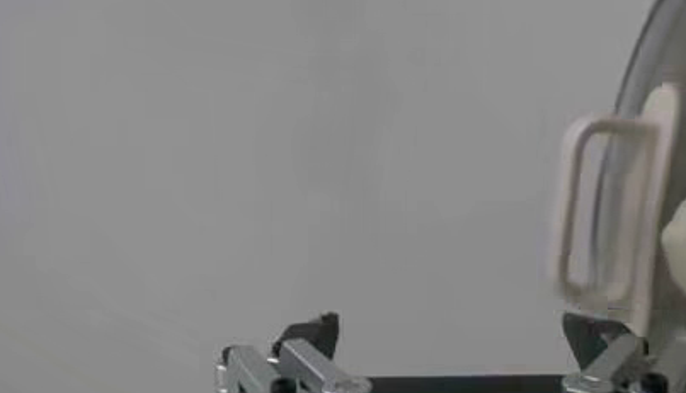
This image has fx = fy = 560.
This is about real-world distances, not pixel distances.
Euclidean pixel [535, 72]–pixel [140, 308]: 46.2 centimeters.
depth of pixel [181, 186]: 58.8 centimeters.
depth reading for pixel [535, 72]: 53.7 centimeters.
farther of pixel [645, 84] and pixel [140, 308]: Pixel [140, 308].
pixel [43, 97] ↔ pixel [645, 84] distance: 56.7 centimeters.
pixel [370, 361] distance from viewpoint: 56.1 centimeters.
